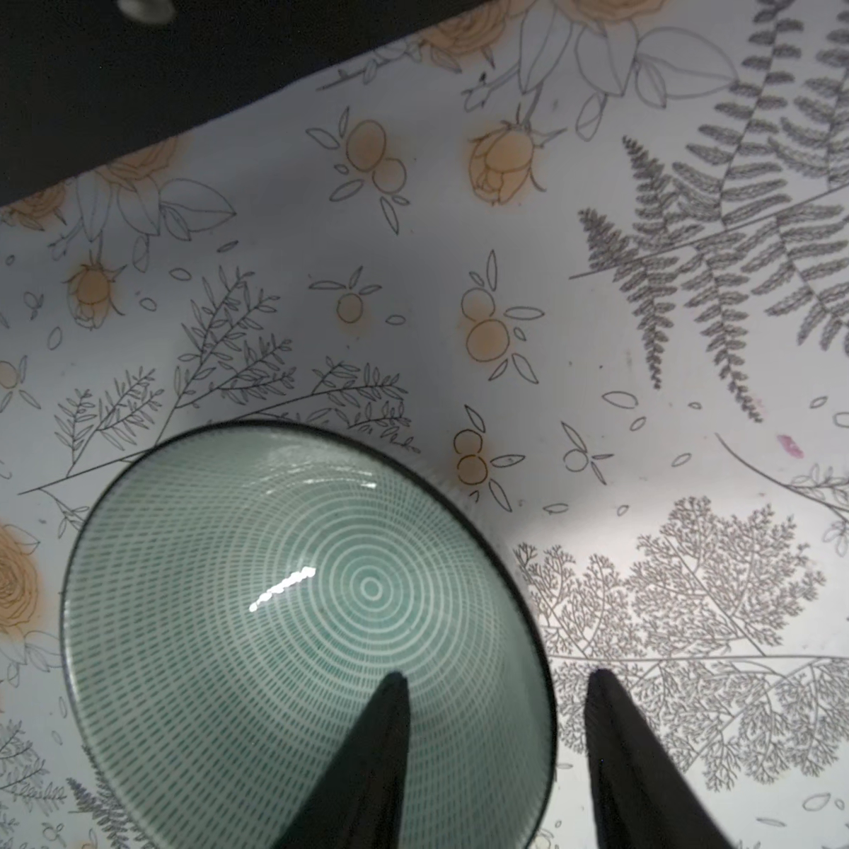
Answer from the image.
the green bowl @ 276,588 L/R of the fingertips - Left.
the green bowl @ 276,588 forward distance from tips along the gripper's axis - 46 mm.
